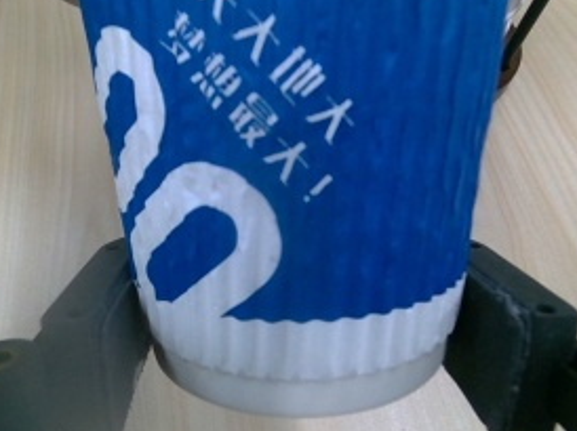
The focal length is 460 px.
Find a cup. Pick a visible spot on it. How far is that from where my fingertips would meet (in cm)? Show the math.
Where the fingertips would meet: at (284, 263), depth: about 11.2 cm
Cup: at (295, 97), depth: about 5.5 cm
Ahead = object depth - fingertip depth = 5.5 - 11.2 = -5.7 cm
Right of the fingertips: about -0.3 cm
Down from the fingertips: about -2.3 cm
Distance = sqrt(ahead^2 + right^2 + down^2) = sqrt((-5.7)^2 + (-0.3)^2 + (-2.3)^2) = 6.2 cm
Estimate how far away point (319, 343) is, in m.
0.07
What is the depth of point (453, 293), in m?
0.07
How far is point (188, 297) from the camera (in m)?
0.07
